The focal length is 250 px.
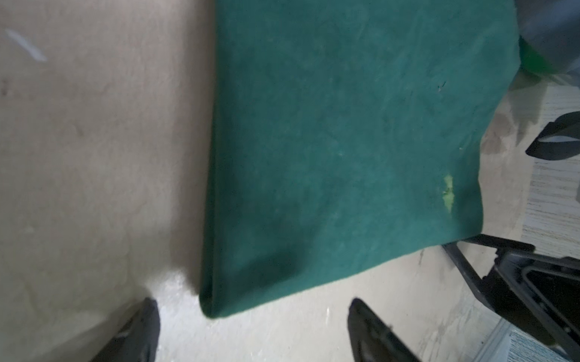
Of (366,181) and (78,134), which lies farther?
(366,181)

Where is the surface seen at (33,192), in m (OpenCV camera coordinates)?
(-0.074, 0.003, 0.063)

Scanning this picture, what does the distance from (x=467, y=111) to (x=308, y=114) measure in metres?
0.151

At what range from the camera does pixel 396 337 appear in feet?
0.267

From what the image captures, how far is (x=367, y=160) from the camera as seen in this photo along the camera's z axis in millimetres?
129

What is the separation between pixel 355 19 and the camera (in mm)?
110

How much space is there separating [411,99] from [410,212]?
0.063 meters

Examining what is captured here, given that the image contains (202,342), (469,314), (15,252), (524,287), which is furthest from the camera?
(469,314)

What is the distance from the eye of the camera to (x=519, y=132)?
38.7 cm

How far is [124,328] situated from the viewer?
2.96 inches

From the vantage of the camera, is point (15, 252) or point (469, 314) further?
point (469, 314)

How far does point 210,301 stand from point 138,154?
0.066 meters

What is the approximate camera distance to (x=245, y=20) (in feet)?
0.272

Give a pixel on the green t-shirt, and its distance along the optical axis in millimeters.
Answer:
(335, 124), 112 millimeters

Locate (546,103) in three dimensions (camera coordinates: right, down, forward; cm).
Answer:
(40.7, -12.0, 46.4)

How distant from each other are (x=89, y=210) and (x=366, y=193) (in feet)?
0.387

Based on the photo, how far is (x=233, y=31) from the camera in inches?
3.22

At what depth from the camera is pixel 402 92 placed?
143 mm
